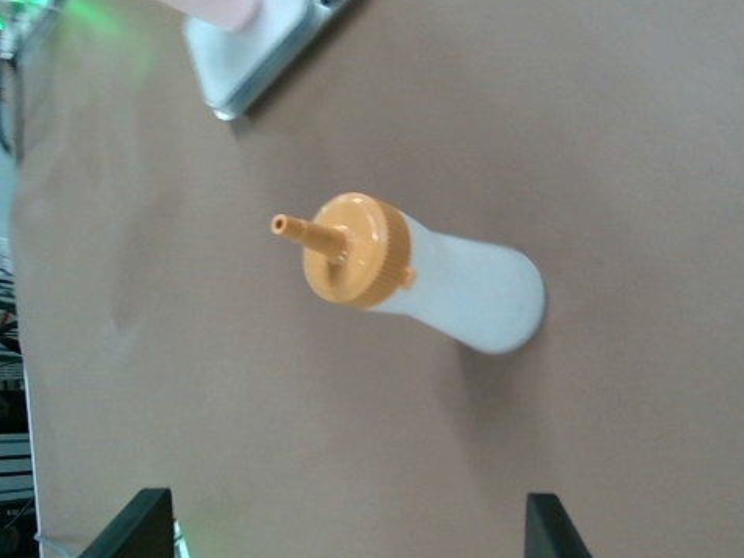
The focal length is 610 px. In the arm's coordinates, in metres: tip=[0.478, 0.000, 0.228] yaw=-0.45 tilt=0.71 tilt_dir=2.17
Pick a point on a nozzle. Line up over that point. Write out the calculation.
Nozzle: pixel (322, 239)
Where the gripper would land: (613, 455)
Gap right in the image ≈ -0.068 m
Gap up in the image ≈ 0.101 m
Image right, in the arm's axes = (cos(yaw), sin(yaw)) = (cos(-0.45), sin(-0.45)) = (0.900, -0.435)
Image up, in the arm's axes = (-sin(yaw), cos(yaw)) = (0.435, 0.900)
Move = gap right × image right + gap up × image up = -0.068 × (0.900, -0.435) + 0.101 × (0.435, 0.900) = (-0.017, 0.120) m
Target = tip + move = (0.478, 0.000) + (-0.017, 0.120) = (0.461, 0.120) m
Length of the move = √((-0.017)² + 0.120²) = 0.121 m
Lined up before moving (within 0.02 m)? 0.121 ≥ 0.02, so no
